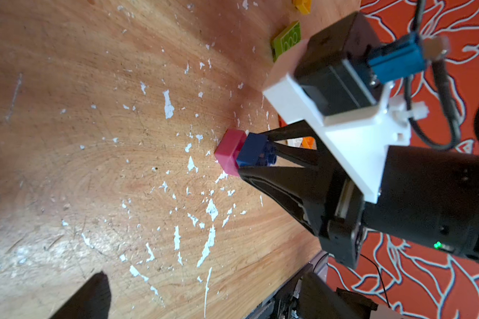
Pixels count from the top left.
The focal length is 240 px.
finger-to-small yellow lego brick @ 302,1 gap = 35 cm
